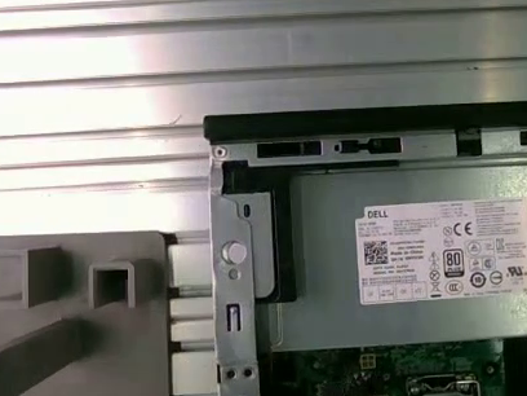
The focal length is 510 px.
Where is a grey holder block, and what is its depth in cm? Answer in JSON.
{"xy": [45, 267], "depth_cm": 35.1}
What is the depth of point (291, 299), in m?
0.213
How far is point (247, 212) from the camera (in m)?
0.210
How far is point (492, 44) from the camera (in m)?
0.386
